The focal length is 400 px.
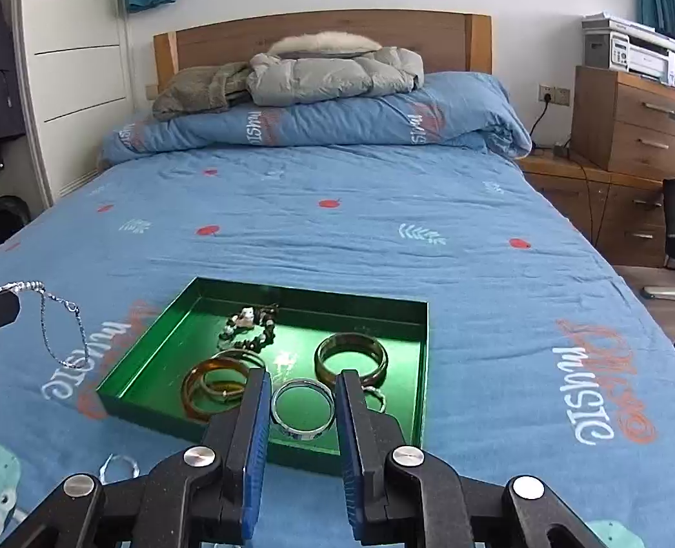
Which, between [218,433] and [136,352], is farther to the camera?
[136,352]

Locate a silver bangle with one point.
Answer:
(304, 411)

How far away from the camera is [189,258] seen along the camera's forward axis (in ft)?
2.028

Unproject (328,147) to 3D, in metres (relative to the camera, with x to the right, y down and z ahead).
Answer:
(-0.026, -0.413, 1.260)

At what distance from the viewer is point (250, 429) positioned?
8.3 centimetres

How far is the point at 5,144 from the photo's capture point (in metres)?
1.168

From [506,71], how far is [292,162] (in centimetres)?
119.1

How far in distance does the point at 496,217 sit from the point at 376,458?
2.544ft

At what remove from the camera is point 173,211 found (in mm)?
806

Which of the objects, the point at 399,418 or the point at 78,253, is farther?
the point at 78,253

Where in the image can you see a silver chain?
[62, 333]

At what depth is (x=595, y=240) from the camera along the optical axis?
1.470 metres

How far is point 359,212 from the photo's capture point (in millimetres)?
779

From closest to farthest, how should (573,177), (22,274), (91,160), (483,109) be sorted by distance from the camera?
1. (22,274)
2. (483,109)
3. (573,177)
4. (91,160)

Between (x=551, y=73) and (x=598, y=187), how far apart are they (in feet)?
1.997

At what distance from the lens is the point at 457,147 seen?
126.9 centimetres

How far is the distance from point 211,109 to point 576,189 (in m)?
1.435

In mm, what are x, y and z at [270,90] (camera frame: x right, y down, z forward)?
(-214, -615, 1218)

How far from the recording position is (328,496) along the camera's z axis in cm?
27.8

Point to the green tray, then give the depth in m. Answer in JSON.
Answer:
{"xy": [139, 372], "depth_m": 0.386}
